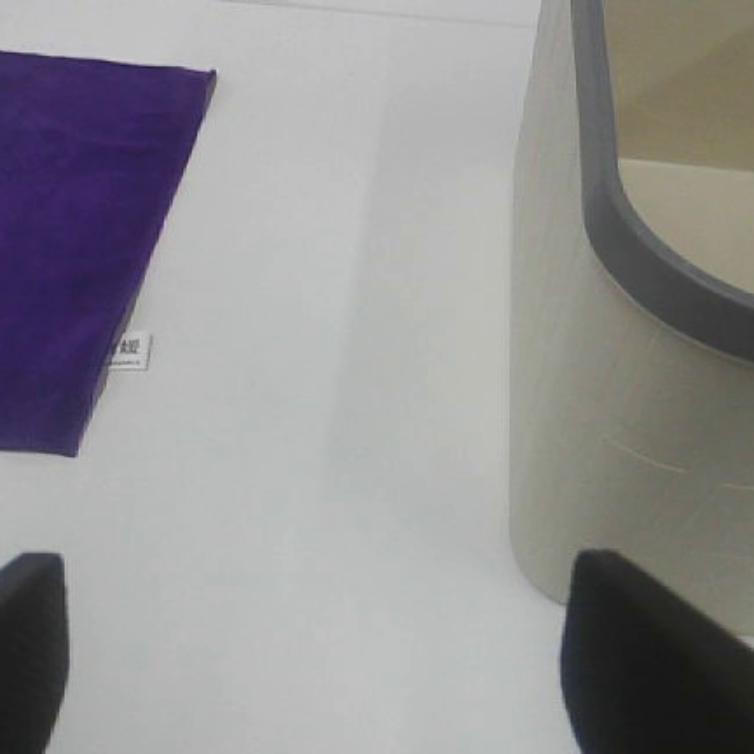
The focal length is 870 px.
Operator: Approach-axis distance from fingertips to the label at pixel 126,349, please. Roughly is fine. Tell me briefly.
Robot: Approx. 0.35 m.
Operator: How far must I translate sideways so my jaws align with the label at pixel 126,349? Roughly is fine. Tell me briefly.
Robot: Best guess: 0.10 m to the left.
